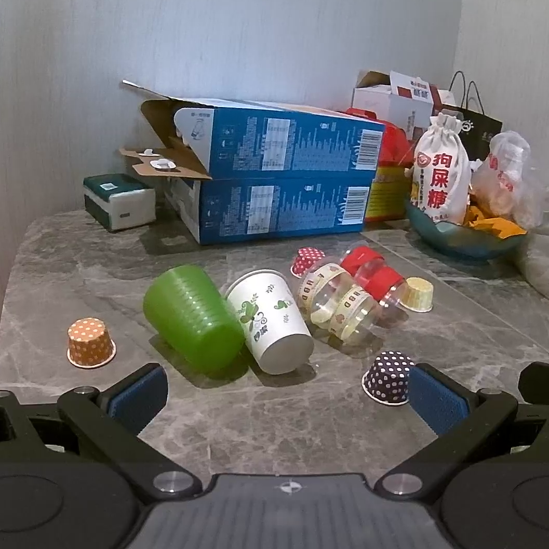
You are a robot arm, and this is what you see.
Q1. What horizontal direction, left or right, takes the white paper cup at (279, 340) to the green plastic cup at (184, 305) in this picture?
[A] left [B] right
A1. A

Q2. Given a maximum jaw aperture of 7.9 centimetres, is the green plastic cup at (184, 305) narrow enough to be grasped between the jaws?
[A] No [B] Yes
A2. B

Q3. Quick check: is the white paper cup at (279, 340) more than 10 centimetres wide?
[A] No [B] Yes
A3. A

